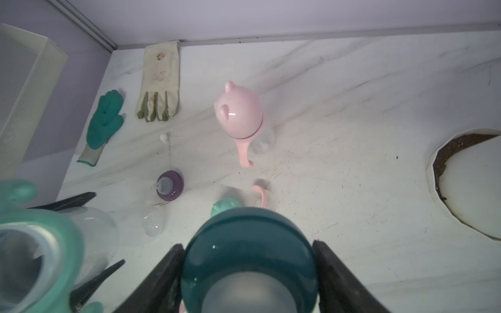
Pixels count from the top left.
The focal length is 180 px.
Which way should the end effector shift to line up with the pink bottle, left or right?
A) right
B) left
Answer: B
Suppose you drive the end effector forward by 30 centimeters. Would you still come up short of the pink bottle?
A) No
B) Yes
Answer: A
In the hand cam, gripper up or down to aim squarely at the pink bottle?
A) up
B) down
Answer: A
